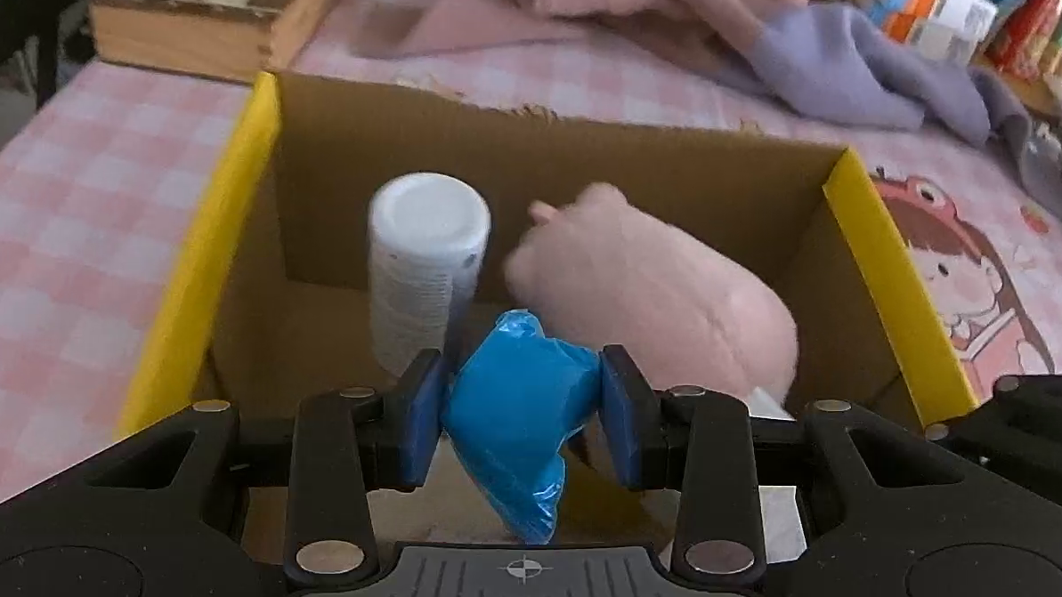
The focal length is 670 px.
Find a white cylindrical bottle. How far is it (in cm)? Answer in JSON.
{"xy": [428, 265], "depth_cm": 17.8}
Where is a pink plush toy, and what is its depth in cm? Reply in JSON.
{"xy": [660, 292], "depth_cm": 19.2}
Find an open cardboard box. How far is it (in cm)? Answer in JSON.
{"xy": [241, 194], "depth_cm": 19.3}
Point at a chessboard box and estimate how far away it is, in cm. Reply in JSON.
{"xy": [206, 7], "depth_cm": 37.2}
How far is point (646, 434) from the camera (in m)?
0.099
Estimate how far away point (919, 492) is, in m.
0.064
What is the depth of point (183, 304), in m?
0.150
